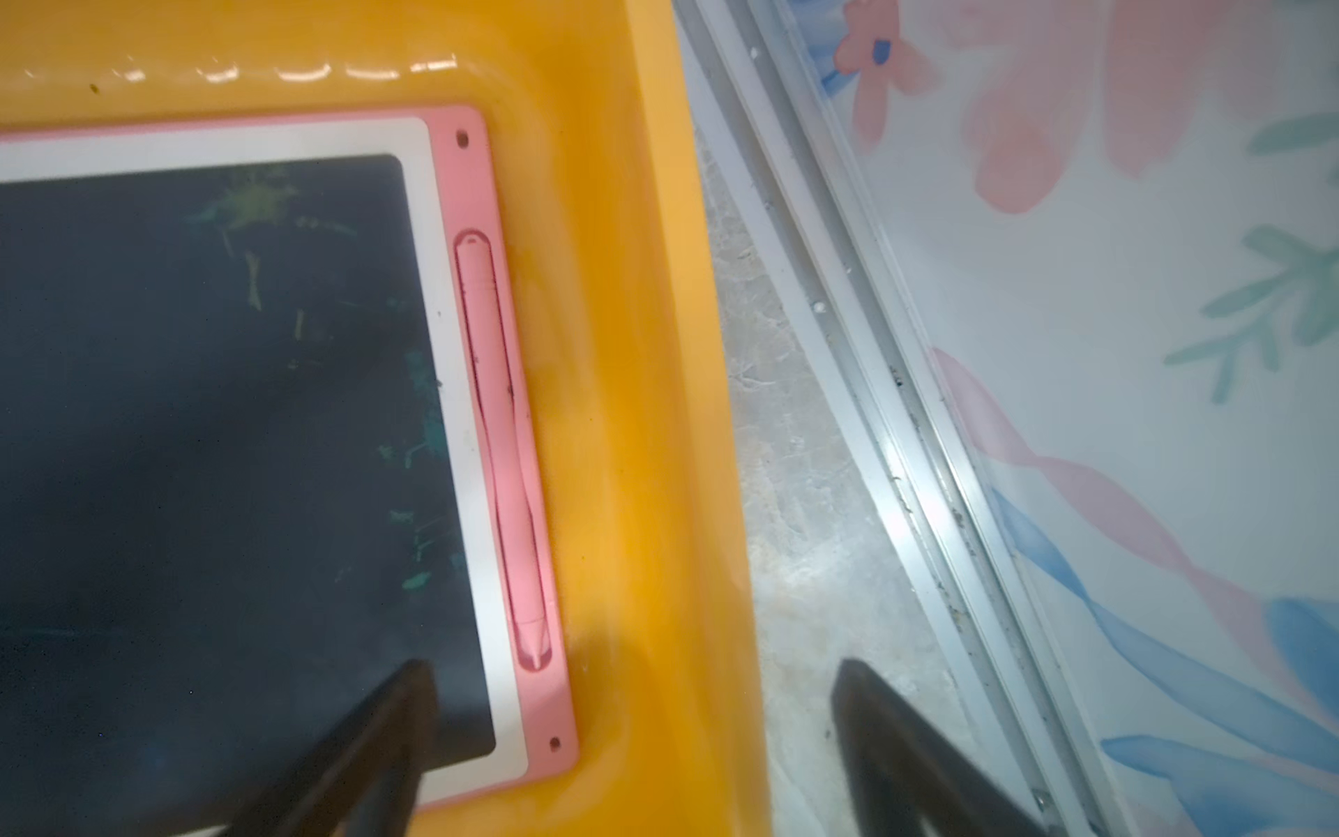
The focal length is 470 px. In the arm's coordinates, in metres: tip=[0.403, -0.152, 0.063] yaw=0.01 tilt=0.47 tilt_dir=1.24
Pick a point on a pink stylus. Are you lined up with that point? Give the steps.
Pink stylus: at (471, 245)
Going straight down, the gripper lands at: (617, 583)
Error right in the picture: about -0.044 m
Error up in the picture: about 0.096 m
Picture right, in the arm's axes = (cos(yaw), sin(yaw)) = (cos(0.01), sin(0.01)) = (1.000, 0.010)
Picture up, in the arm's axes = (-sin(yaw), cos(yaw)) = (-0.010, 1.000)
Move = error right * picture right + error up * picture up = -0.044 * (1.000, 0.010) + 0.096 * (-0.010, 1.000) = (-0.045, 0.096) m
Target = tip + move = (0.403, -0.152) + (-0.045, 0.096) = (0.358, -0.056) m
Distance to move = sqrt((-0.045)^2 + 0.096^2) = 0.106 m
Lined up (within 0.02 m)? 0.106 >= 0.02, so no
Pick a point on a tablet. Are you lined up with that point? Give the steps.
Tablet: at (262, 463)
Going straight down, the gripper lands at: (617, 583)
Error right in the picture: about -0.100 m
Error up in the picture: about 0.037 m
Picture right, in the arm's axes = (cos(yaw), sin(yaw)) = (cos(0.01), sin(0.01)) = (1.000, 0.010)
Picture up, in the arm's axes = (-sin(yaw), cos(yaw)) = (-0.010, 1.000)
Move = error right * picture right + error up * picture up = -0.100 * (1.000, 0.010) + 0.037 * (-0.010, 1.000) = (-0.100, 0.036) m
Target = tip + move = (0.403, -0.152) + (-0.100, 0.036) = (0.303, -0.116) m
Distance to move = sqrt((-0.100)^2 + 0.036^2) = 0.106 m
Lined up (within 0.02 m)? 0.106 >= 0.02, so no
